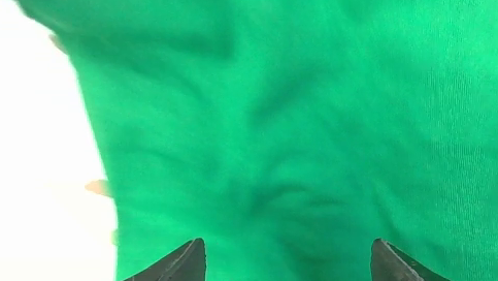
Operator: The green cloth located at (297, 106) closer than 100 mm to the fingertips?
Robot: yes
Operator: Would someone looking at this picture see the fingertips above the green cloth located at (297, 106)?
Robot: no
